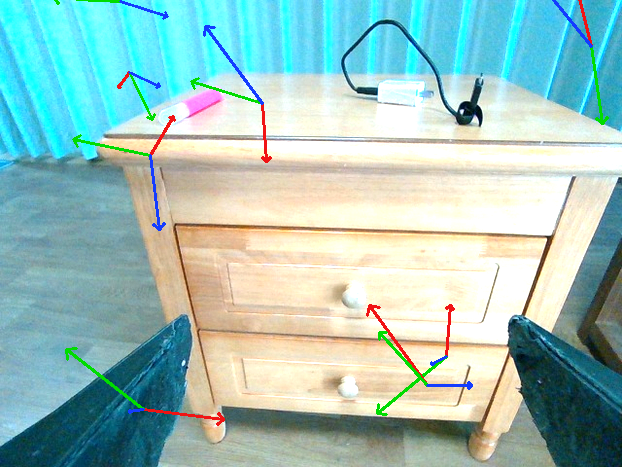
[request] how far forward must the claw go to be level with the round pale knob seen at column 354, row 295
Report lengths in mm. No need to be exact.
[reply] about 238 mm
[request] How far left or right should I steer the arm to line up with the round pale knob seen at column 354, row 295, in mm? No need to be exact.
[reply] 36 mm right
